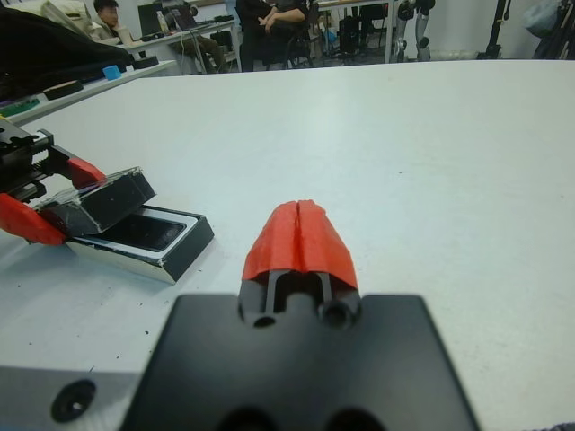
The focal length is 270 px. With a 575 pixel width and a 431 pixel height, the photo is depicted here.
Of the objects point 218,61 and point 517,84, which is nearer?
point 517,84

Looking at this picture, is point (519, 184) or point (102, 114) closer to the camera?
point (519, 184)

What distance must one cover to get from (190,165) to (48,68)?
1.065 meters

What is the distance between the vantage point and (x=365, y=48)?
3.482 m

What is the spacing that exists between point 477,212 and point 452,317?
0.311 ft

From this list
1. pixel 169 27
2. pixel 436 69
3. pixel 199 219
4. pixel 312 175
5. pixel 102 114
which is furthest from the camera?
pixel 169 27

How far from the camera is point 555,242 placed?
0.160 m

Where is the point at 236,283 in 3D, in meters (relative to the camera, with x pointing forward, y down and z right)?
(0.172, 0.033, -0.038)

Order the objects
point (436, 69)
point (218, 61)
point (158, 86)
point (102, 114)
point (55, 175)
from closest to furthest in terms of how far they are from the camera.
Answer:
point (55, 175)
point (436, 69)
point (102, 114)
point (158, 86)
point (218, 61)

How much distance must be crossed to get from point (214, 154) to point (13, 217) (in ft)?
0.645

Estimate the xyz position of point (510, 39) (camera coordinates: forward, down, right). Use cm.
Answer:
(241.7, -180.0, 199.6)

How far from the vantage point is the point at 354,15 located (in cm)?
331.2

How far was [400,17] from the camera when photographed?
2360 millimetres

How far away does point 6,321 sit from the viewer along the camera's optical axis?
17.3cm

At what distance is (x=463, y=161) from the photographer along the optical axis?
0.803ft

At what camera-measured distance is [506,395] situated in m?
0.106

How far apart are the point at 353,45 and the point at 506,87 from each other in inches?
151.92

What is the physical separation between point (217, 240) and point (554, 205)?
24.4 cm

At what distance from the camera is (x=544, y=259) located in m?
0.153

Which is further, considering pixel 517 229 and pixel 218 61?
pixel 218 61

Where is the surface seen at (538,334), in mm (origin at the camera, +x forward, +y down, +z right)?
(122, 47, 112)

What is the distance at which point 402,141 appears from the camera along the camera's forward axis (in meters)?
0.292

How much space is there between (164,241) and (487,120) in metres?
0.354
